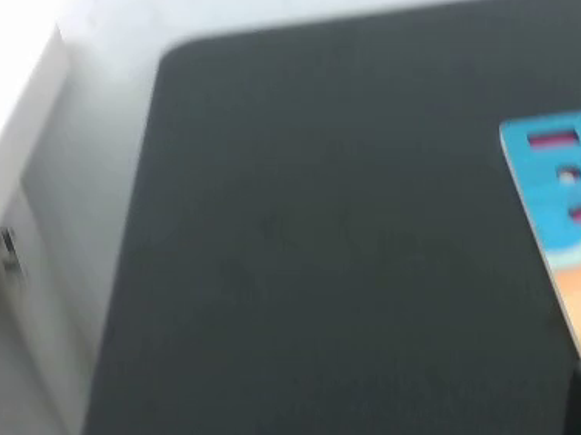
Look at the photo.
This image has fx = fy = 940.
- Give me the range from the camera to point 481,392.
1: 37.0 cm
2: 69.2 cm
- 1
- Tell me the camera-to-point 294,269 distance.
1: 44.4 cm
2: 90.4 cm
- 1
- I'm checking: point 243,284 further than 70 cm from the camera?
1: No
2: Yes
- 1
